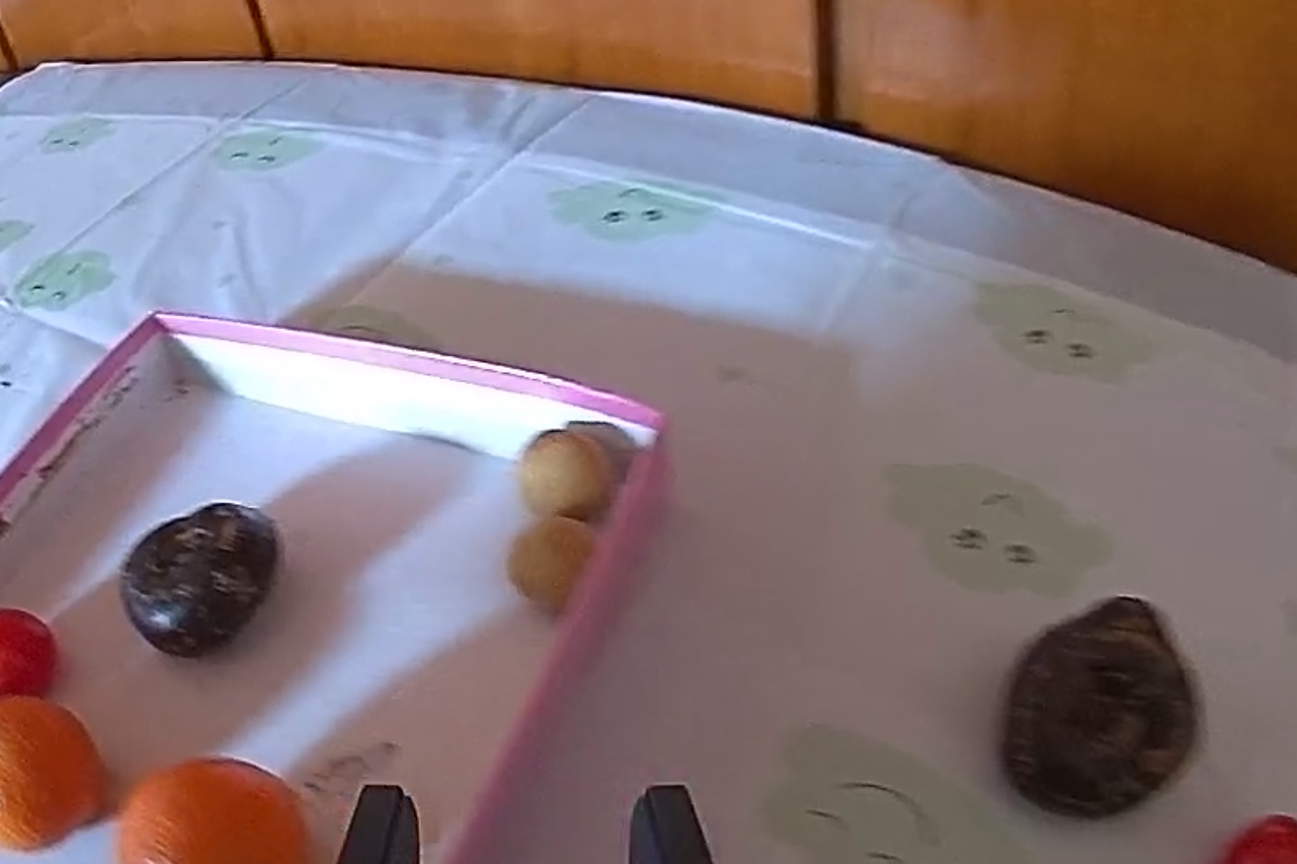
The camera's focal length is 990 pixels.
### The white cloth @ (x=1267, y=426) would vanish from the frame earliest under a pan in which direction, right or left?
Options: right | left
left

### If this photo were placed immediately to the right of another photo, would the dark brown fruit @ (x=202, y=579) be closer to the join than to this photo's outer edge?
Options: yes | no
yes

